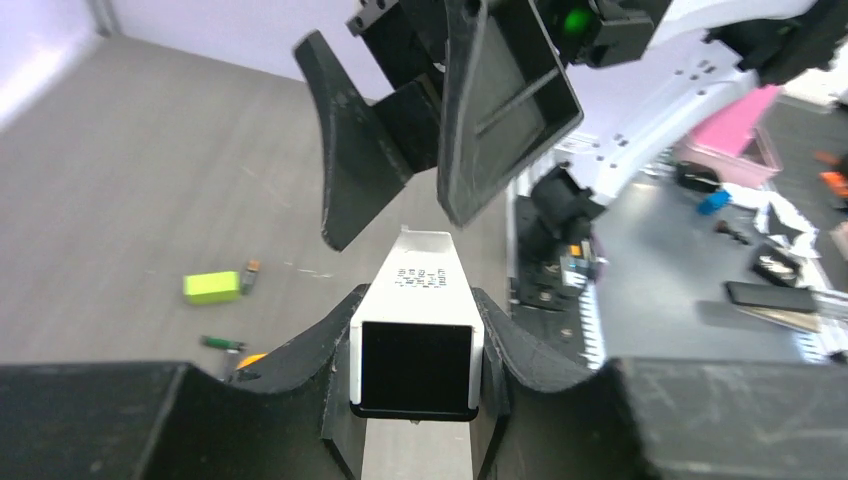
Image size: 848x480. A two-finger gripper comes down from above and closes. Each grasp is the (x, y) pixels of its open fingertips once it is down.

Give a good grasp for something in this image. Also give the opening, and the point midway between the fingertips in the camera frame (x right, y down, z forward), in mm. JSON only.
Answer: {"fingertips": [[173, 295], [255, 288]], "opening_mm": 86, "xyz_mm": [-239, 58, 492]}

